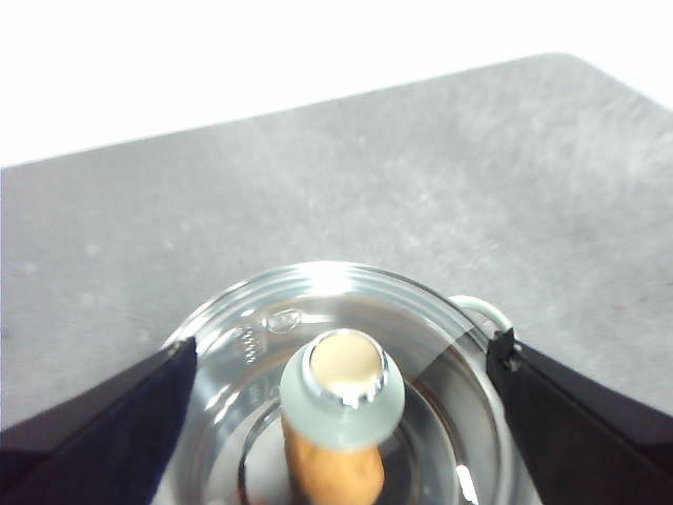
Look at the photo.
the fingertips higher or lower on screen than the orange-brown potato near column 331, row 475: higher
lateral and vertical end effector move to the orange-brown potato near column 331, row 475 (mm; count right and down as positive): -8, 158
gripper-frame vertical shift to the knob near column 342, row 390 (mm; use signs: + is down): 74
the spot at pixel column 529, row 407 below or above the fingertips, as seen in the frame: below
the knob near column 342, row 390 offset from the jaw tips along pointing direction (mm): 82
